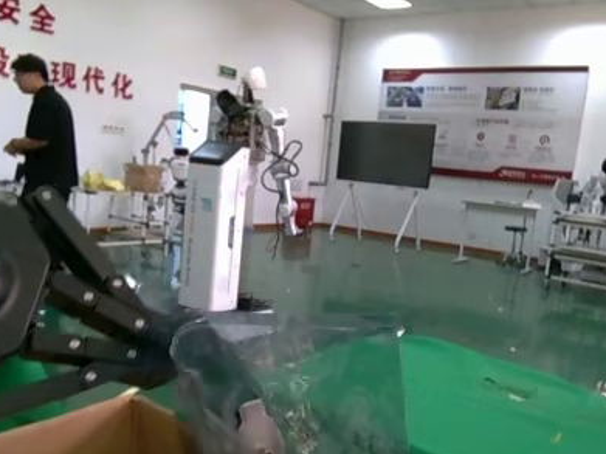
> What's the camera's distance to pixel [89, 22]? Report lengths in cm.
627.9 cm
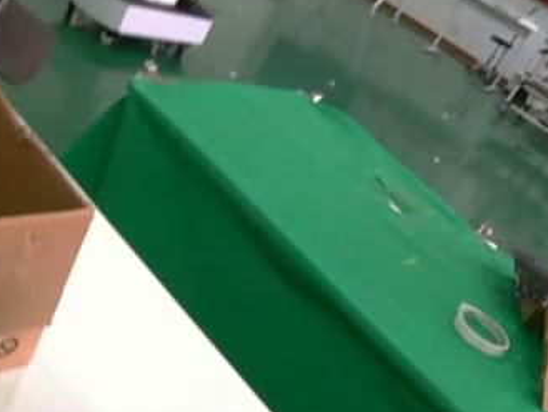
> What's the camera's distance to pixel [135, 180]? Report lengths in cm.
115.7 cm
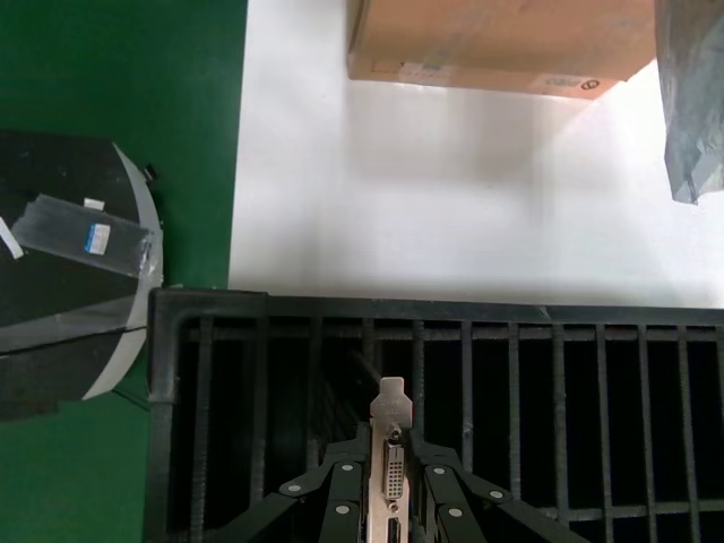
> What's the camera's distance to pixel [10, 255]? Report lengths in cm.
74.3 cm
